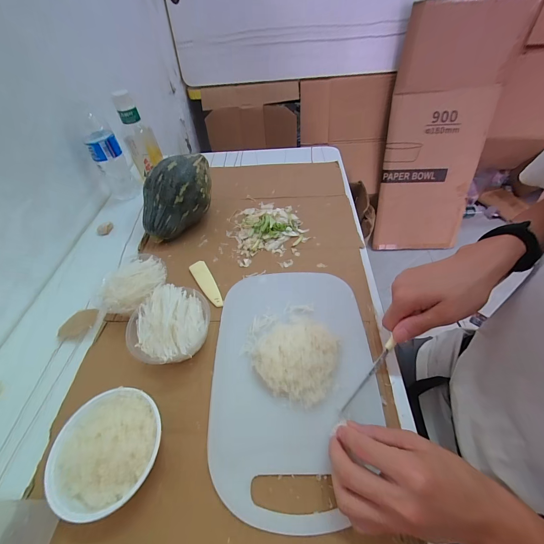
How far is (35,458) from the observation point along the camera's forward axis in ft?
1.028

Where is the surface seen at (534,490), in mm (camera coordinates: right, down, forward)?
(292, 243, 294)

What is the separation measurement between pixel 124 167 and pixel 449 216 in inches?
54.10

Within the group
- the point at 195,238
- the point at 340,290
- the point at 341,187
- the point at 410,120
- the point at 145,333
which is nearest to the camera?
the point at 145,333

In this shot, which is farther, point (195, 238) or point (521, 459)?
point (195, 238)

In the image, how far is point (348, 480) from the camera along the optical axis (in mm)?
241

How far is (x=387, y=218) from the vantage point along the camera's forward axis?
129.6 cm

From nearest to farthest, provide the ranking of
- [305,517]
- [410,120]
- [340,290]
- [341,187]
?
[305,517] → [340,290] → [341,187] → [410,120]

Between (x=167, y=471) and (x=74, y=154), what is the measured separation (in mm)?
613

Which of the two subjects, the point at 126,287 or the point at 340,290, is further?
the point at 340,290

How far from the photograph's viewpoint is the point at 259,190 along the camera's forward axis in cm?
61.9

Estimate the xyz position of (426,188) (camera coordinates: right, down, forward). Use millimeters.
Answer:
(711, -382, 1215)

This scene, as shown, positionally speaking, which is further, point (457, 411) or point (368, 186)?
point (368, 186)

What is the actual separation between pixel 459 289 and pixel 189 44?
4.184ft

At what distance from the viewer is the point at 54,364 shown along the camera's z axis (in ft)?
1.287

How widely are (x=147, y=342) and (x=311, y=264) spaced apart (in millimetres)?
286

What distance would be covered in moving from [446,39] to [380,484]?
1.363 m

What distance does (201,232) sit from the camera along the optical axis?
1.811ft

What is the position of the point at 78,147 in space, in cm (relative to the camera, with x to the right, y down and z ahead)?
(-40.6, -26.2, 55.6)

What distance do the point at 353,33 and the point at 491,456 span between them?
50.21 inches

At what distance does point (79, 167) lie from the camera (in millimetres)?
565

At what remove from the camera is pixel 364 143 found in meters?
1.207

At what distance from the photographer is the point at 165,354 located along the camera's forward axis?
0.327 m
